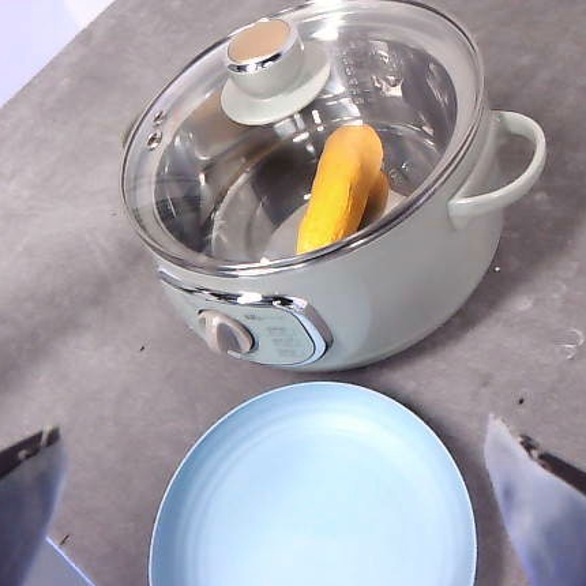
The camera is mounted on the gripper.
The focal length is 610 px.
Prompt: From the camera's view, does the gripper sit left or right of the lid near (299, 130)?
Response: Left.

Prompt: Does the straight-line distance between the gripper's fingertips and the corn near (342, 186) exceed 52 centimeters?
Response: No.

